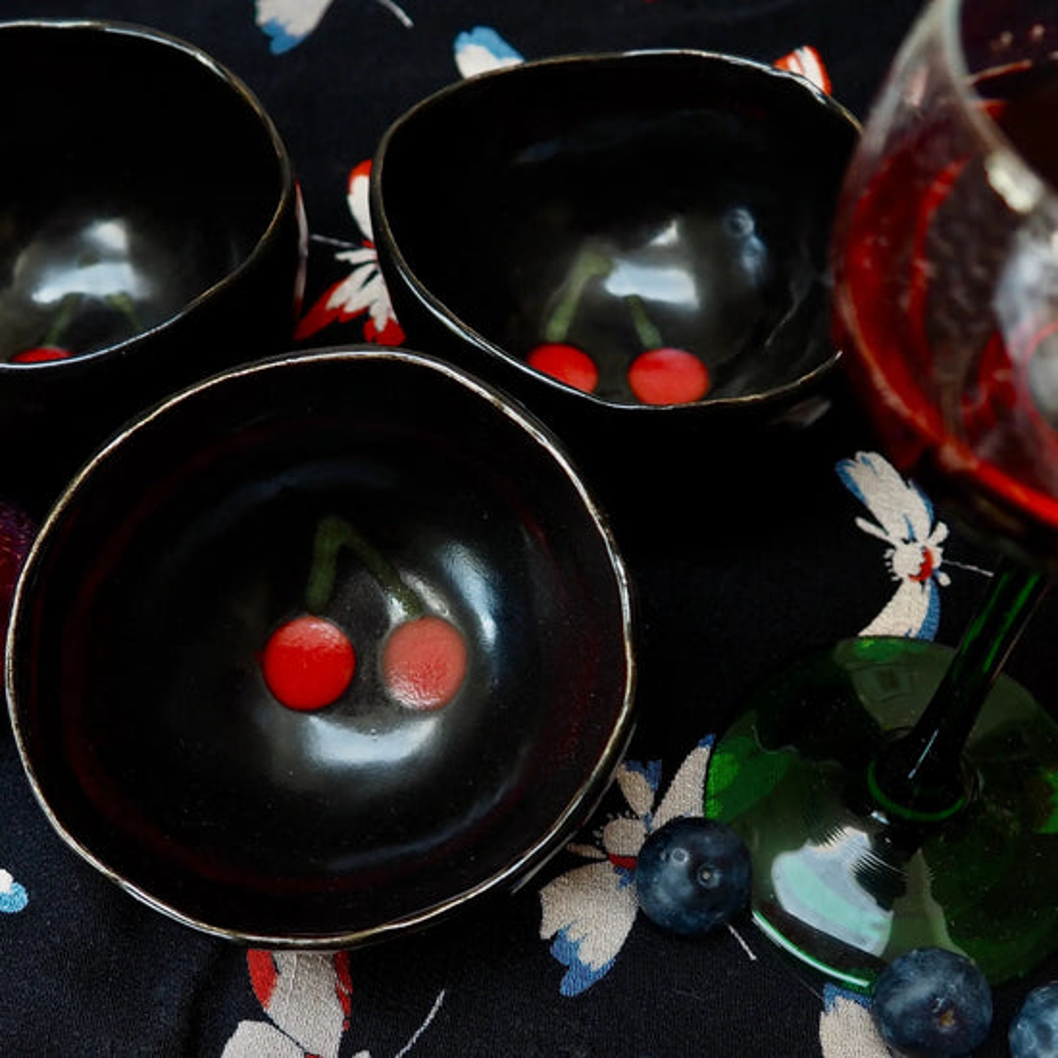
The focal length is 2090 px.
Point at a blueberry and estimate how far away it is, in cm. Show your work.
Location: (693, 876)
Edge pixels: (654, 922), (730, 828)
Span in pixels = sqrt((730 - 654)^2 + (922 - 828)^2) = 121 px
Real span: about 1.8 cm
Distance from the camera = focal length * real span / span in pixels = 2090 * 1.8 / 121 = 31.1 cm
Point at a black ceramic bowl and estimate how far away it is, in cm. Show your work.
Location: (370, 570)
Edge pixels: (18, 743), (618, 558)
Span in pixels = sqrt((618 - 18)^2 + (743 - 558)^2) = 628 px
Real span: about 9.6 cm
Distance from the camera = focal length * real span / span in pixels = 2090 * 9.6 / 628 = 31.9 cm
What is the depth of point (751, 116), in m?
0.375
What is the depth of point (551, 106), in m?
0.376
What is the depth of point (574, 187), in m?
0.386
